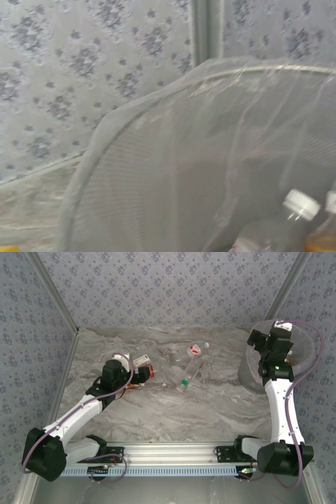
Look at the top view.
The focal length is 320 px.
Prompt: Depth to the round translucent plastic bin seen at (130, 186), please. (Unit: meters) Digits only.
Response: 0.223

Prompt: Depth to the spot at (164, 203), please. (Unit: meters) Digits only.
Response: 0.265

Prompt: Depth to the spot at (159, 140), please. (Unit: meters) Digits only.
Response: 0.236

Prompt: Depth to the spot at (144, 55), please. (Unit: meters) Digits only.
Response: 0.529

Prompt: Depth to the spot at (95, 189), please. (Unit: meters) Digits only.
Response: 0.190

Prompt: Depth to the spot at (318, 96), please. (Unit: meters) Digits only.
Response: 0.250

